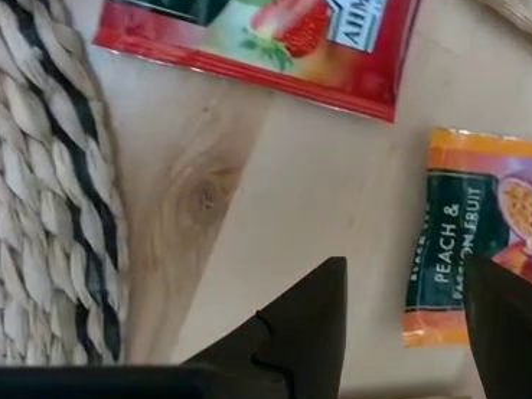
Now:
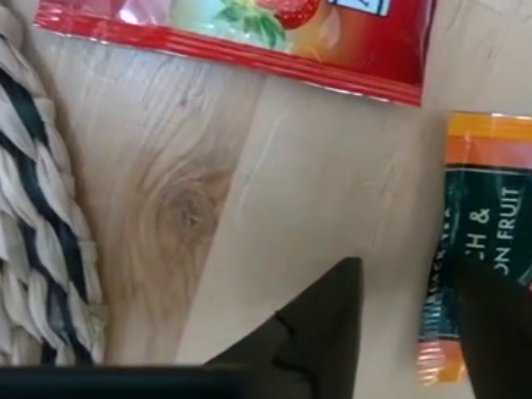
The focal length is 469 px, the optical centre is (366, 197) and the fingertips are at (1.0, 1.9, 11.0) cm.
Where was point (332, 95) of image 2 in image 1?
[326, 111]
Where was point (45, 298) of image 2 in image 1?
[84, 266]
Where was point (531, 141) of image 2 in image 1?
[489, 153]
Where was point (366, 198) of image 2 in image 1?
[349, 192]
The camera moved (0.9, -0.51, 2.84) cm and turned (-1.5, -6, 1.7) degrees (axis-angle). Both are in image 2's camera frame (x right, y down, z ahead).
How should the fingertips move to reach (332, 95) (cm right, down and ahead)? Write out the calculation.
Match in image 1: (326, 111)
Lens distortion: small
Corrected for the turn = (326, 111) rotated by (1.5, 6, -1.7) degrees = (372, 99)
Shift in x = 372 − 332 = 40 px
Pixels from centre = 372 − 366 = 6 px
Depth = (focal length × move right − pixels from centre × move ahead) ÷ shift = (469 × 0.9 − 6 × 2.84) ÷ 40 = (422.1 − 17.04) ÷ 40 = 405.06 ÷ 40 = 10.1 cm
Right of the camera = (x − centre x) × depth ÷ focal length = (332 − 366) × 10.1 ÷ 469 = -0.7 cm
Down from the camera = (y − centre y) × depth ÷ focal length = (95 − 197) × 10.1 ÷ 469 = -2.2 cm
Offset = (right, down, depth) − fingertips = (-0.7, -2.2, 10.1) − (1.0, 1.9, 11.0) = (-1.7, -4.1, -0.9) cm
Would closing now pinch that exact spot? no
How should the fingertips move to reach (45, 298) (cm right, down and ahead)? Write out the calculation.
Match in image 1: (84, 266)
Lens distortion: small
Corrected for the turn = (84, 266) rotated by (1.5, 6, -1.7) degrees = (150, 257)
Shift in x = 150 − 45 = 105 px
Pixels from centre = 150 − 366 = -216 px
Depth = (focal length × move right − pixels from centre × move ahead) ÷ shift = (469 × 0.9 − (-216) × 2.84) ÷ 105 = (422.1 − (-613.44)) ÷ 105 = 1035.54 ÷ 105 = 9.9 cm
Right of the camera = (x − centre x) × depth ÷ focal length = (45 − 366) × 9.9 ÷ 469 = -6.8 cm
Down from the camera = (y − centre y) × depth ÷ focal length = (298 − 197) × 9.9 ÷ 469 = 2.1 cm
Offset = (right, down, depth) − fingertips = (-6.8, 2.1, 9.9) − (1.0, 1.9, 11.0) = (-7.8, 0.2, -1.1) cm
Would closing now pinch that exact spot? no
